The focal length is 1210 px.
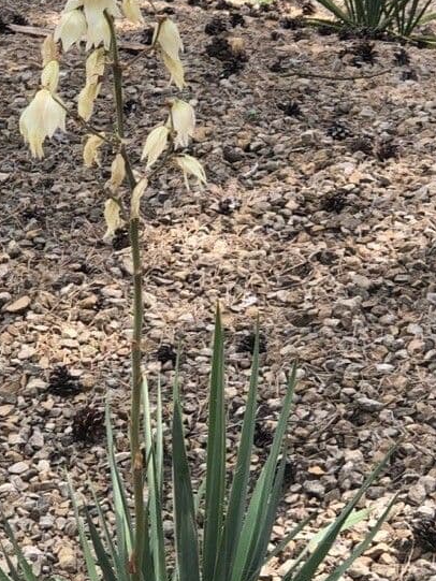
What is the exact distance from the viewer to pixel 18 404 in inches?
139

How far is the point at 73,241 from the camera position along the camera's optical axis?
4.18 m

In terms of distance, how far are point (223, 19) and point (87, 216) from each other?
80.6 inches

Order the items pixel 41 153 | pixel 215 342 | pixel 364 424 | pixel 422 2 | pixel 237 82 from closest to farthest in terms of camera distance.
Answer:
1. pixel 41 153
2. pixel 215 342
3. pixel 364 424
4. pixel 237 82
5. pixel 422 2

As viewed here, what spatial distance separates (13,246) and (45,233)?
5.4 inches

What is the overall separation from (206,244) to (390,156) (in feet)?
2.82

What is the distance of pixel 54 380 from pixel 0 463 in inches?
13.8

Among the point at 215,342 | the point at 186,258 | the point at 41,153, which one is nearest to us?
the point at 41,153

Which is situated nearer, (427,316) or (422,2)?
(427,316)

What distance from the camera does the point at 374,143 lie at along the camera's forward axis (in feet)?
15.4

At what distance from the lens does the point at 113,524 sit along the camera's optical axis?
3095 millimetres

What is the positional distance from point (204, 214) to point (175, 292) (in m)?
0.46

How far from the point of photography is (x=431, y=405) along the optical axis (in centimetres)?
345

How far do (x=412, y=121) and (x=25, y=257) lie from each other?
170cm

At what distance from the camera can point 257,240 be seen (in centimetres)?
419

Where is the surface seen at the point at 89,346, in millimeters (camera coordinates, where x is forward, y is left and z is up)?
(3746, 399, -173)

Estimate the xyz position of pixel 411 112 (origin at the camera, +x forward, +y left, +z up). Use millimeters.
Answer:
(4929, -775, 712)

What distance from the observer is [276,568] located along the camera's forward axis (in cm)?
294

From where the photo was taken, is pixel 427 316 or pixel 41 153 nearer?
pixel 41 153

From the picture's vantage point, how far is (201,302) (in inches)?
154

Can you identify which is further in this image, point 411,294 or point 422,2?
point 422,2

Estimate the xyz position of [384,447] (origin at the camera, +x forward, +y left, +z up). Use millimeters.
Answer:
(3300, -454, -427)

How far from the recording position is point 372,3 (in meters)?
5.85
